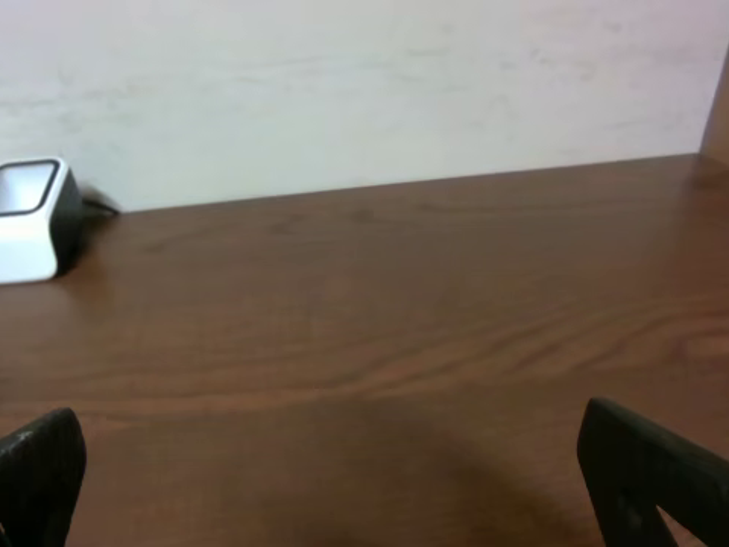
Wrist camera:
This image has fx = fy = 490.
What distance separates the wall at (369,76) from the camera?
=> 55.7cm
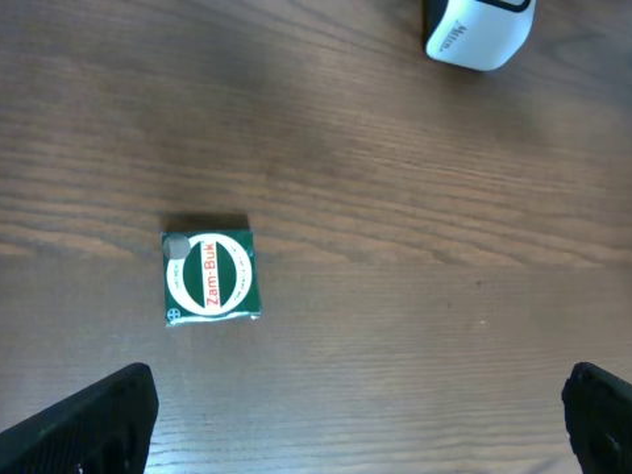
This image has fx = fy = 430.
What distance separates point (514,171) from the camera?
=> 41.4cm
